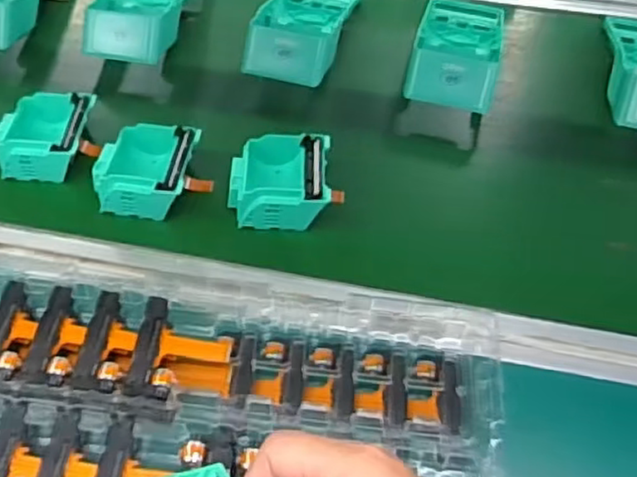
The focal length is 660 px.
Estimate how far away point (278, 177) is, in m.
0.521
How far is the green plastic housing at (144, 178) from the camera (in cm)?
54.9
